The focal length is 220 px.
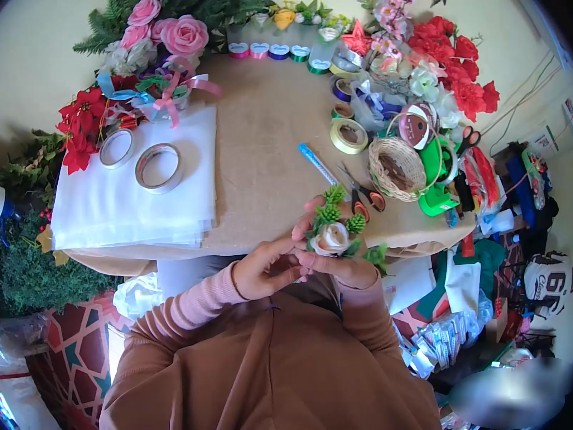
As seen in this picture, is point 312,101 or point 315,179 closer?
point 315,179

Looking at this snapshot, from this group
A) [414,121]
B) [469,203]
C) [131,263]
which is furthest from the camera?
[131,263]

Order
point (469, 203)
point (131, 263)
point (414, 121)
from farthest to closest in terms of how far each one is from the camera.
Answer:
1. point (131, 263)
2. point (469, 203)
3. point (414, 121)

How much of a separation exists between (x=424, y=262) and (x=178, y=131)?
1.124 meters

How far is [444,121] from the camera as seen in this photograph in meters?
0.422

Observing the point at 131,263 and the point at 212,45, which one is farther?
the point at 131,263

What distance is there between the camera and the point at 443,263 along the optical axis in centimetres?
101.0

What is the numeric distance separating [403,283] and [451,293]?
1.373 ft

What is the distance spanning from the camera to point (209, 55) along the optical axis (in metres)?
0.435

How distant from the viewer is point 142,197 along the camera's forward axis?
308 millimetres

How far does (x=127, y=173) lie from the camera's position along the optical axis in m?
0.312

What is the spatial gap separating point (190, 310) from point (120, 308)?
0.587 meters

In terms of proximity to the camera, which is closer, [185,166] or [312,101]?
[185,166]

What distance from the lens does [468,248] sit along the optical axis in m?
0.668

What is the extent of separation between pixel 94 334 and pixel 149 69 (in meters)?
1.138

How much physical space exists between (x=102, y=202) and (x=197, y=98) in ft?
0.915

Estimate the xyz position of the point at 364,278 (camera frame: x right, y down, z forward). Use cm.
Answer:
(9.4, 7.5, 24.4)

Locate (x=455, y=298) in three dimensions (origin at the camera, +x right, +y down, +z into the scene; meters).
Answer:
(0.960, 0.464, 0.893)

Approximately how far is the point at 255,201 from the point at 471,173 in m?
0.904

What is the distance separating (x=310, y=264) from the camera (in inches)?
8.88

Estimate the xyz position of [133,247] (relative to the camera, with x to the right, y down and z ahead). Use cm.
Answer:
(-24.8, 5.3, 29.4)

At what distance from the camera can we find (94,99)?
0.250 metres

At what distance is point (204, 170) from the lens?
337 mm
